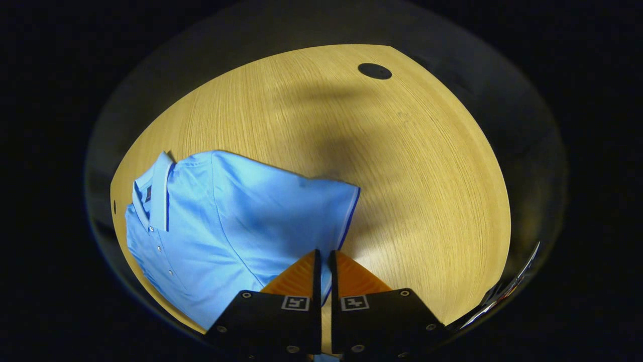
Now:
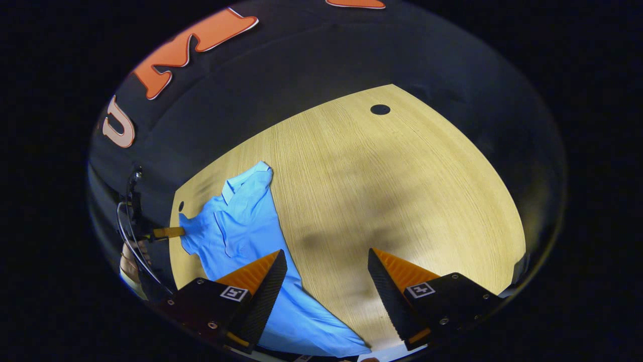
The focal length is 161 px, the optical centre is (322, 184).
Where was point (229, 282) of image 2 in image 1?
on the gripper
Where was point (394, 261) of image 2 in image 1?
on the gripper
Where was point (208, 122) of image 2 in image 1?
out of view
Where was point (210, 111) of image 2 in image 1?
out of view
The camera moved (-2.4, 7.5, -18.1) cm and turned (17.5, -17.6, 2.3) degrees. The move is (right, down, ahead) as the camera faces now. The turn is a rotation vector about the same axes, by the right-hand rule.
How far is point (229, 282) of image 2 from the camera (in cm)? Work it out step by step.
Match in image 1: it moves with the camera, so can't triangulate
Estimated depth ~ 7.8 cm
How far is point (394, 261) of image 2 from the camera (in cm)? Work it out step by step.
Match in image 1: it moves with the camera, so can't triangulate
Estimated depth ~ 10.9 cm
